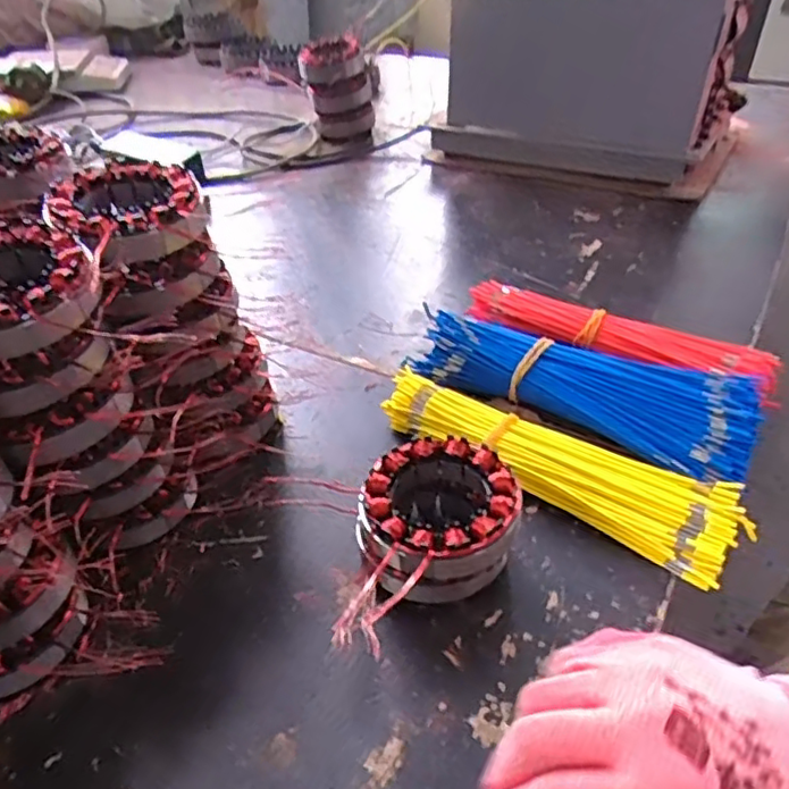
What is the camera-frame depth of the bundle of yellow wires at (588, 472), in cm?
46.5
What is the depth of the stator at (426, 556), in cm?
40.0
